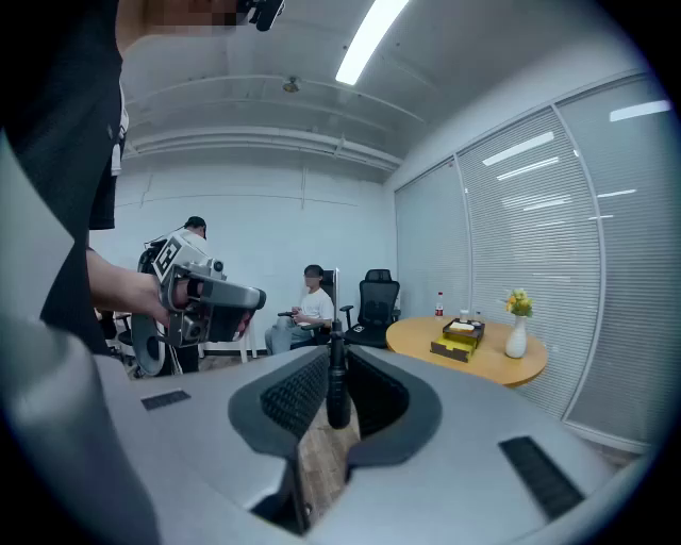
Let me know the depth of pixel (345,166). Tell me briefly. Looking through the camera, pixel (345,166) is about 2.37 m away.
Does pixel (322,282) lie beyond 0.7 m of the camera? (Y/N) Y.
Measured from the camera, is the screwdriver at (336,384) farther than pixel (352,145)? (Y/N) N.
Quick check: how far is the screwdriver at (336,384) from pixel (352,145)? Tell me briefly. Straight-line distance, the screwdriver at (336,384) to pixel (352,145): 2.39 m.
Find the depth of pixel (237,271). Tell me briefly. Looking through the camera, pixel (237,271) is about 1.83 m away.
